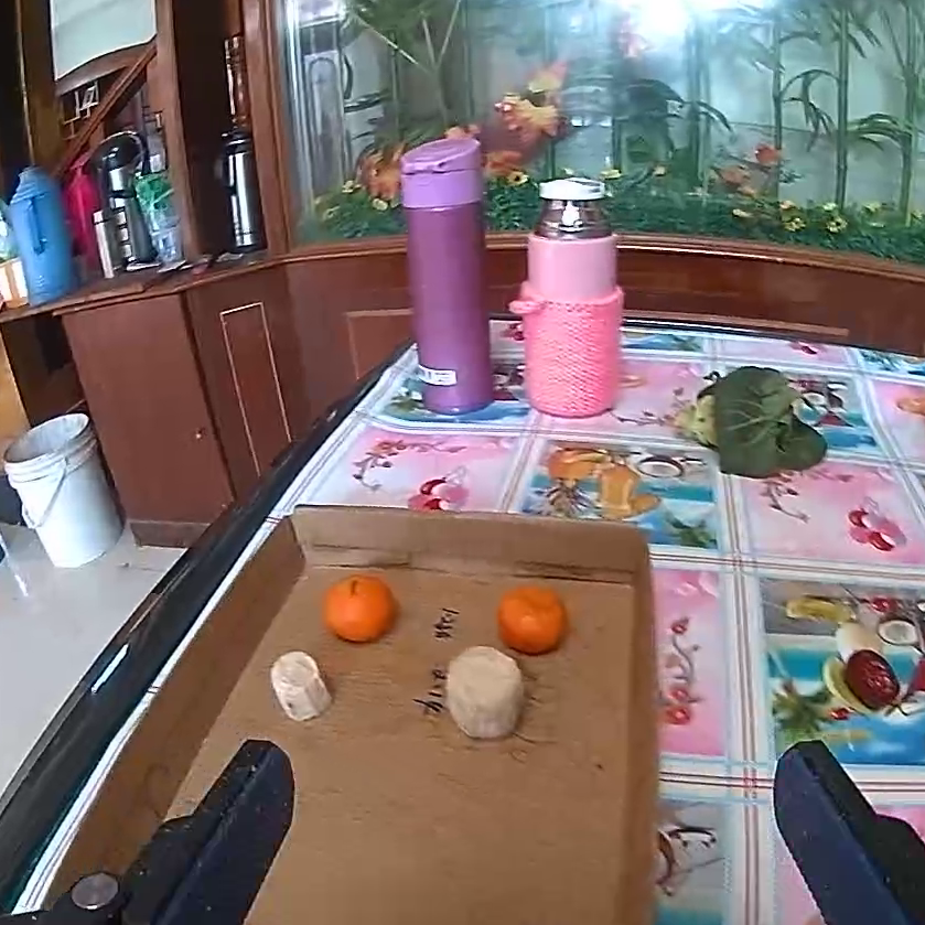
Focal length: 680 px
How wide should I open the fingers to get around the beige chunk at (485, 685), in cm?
It's about 3.2 centimetres across.
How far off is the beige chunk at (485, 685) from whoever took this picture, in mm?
The camera is 271 millimetres from the beige chunk at (485, 685).
